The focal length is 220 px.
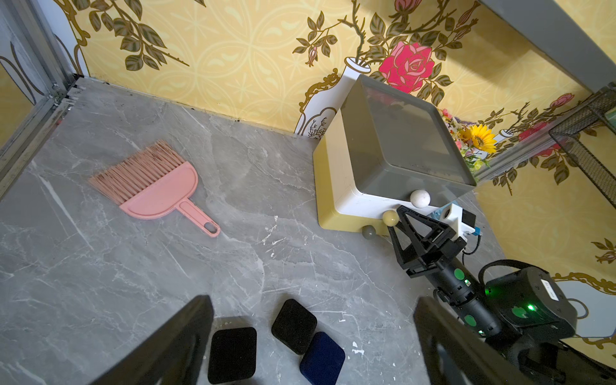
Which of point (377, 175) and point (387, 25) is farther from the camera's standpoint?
point (387, 25)

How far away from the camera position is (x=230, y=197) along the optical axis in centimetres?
40.7

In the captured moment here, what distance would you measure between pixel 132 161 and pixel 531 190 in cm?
106.6

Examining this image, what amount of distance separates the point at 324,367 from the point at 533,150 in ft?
2.859

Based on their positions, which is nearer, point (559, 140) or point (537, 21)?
point (537, 21)

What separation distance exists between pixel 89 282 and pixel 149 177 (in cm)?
15.5

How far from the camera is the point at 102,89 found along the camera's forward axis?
41.0cm

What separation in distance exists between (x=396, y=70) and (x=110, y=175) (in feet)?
1.869

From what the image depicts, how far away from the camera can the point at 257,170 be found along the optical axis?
46.2 centimetres

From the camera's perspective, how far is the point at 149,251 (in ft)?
1.039

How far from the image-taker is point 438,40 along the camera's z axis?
0.432m

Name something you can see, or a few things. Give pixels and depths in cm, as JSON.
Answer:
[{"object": "pink brush", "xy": [157, 189], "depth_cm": 35.6}]

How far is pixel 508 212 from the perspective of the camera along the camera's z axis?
0.739 metres

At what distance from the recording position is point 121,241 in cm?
30.9

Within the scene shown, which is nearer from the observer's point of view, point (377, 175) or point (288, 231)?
point (377, 175)

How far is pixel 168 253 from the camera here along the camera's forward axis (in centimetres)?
32.5

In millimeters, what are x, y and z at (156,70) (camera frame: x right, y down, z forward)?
(-303, -215, 424)

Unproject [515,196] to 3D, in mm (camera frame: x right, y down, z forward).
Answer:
(697, 33, 727)
